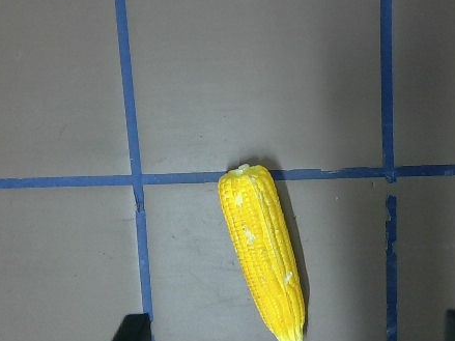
Q: Must the jaws be moved left so they line up with the corn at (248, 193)? True or false?
A: True
Q: would 40cm of forward travel leave the gripper short of the corn
True or false?
A: False
